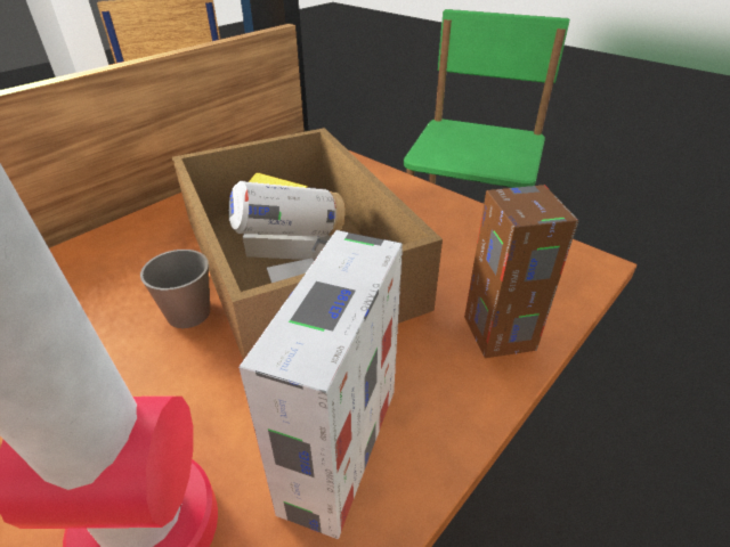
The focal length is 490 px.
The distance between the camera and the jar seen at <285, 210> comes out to 66.1 cm.
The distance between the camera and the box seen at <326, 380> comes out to 31.8 cm.
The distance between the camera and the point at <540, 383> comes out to 58.1 cm.
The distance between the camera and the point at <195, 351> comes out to 62.1 cm.
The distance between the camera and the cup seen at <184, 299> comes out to 61.3 cm.
